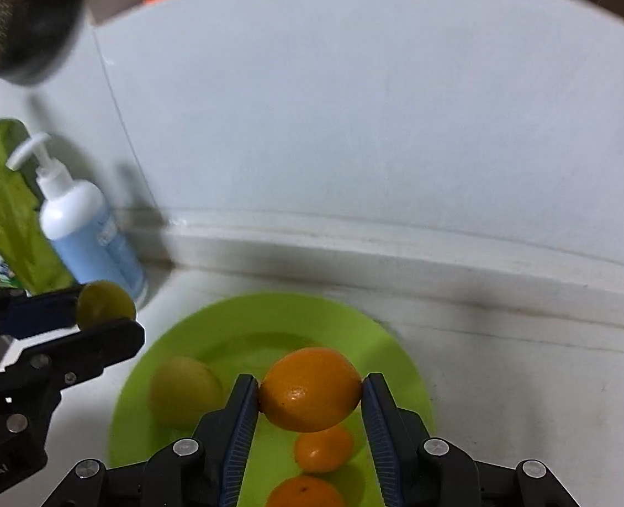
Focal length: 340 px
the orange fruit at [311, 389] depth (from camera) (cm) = 10.7
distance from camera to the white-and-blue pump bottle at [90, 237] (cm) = 22.8
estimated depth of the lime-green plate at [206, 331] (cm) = 25.2
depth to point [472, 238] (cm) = 24.1
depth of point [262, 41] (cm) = 18.1
